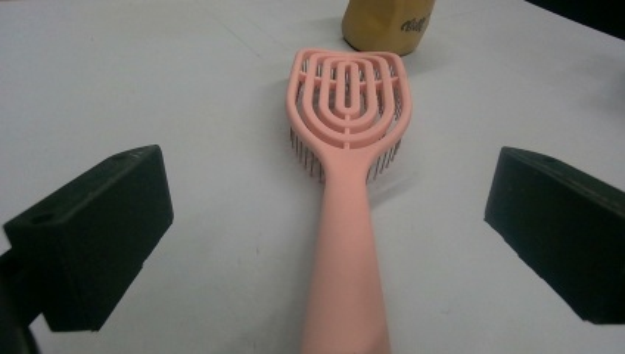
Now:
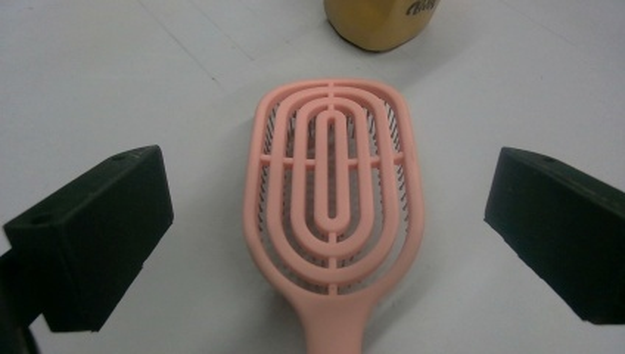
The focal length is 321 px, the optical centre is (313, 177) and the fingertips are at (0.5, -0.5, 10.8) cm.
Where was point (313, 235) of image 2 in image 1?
[334, 115]
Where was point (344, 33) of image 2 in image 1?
[355, 43]
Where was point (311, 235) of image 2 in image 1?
[333, 115]
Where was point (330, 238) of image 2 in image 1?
[346, 117]
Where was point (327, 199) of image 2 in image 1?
[344, 98]
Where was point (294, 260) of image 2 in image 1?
[320, 126]
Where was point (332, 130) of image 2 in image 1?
[348, 73]
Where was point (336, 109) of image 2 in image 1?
[352, 62]
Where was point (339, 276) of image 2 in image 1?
[352, 138]
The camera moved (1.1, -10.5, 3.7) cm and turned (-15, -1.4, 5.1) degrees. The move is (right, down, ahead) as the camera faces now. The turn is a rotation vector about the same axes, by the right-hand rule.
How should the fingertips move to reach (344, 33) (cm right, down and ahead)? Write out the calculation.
Match in image 1: (355, 43)
Lens distortion: small
Corrected for the turn = (355, 43) rotated by (15, 1.4, -5.1) degrees = (352, -76)
Disparity in y = -76 - 33 = -109 px
Pixels from centre = -76 - 177 = -253 px
Depth = (focal length * move down - pixels from centre * move ahead) / disparity = (321 * (-10.5) - (-253) * 3.7) / (-109) = (-3370.5 - (-936.1)) / (-109) = -2434.4 / (-109) = 22.3 cm
Right of the camera = (x - centre x) * depth / focal length = (344 - 313) * 22.3 / 321 = 2.2 cm
Down from the camera = (y - centre y) * depth / focal length = (33 - 177) * 22.3 / 321 = -10.0 cm
Offset = (right, down, depth) - fingertips = (2.2, -10.0, 22.3) - (0.5, -0.5, 10.8) = (1.7, -9.5, 11.5) cm
Is that point where the fingertips would close? no
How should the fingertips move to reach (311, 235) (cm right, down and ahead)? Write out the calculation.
Match in image 1: (333, 115)
Lens distortion: small
Corrected for the turn = (333, 115) rotated by (15, 1.4, -5.1) degrees = (333, 19)
Disparity in y = 19 - 235 = -216 px
Pixels from centre = 19 - 177 = -158 px
Depth = (focal length * move down - pixels from centre * move ahead) / disparity = (321 * (-10.5) - (-158) * 3.7) / (-216) = (-3370.5 - (-584.6)) / (-216) = -2785.9 / (-216) = 12.9 cm
Right of the camera = (x - centre x) * depth / focal length = (311 - 313) * 12.9 / 321 = -0.1 cm
Down from the camera = (y - centre y) * depth / focal length = (235 - 177) * 12.9 / 321 = 2.3 cm
Offset = (right, down, depth) - fingertips = (-0.1, 2.3, 12.9) - (0.5, -0.5, 10.8) = (-0.6, 2.8, 2.1) cm
Is that point where the fingertips would close? no
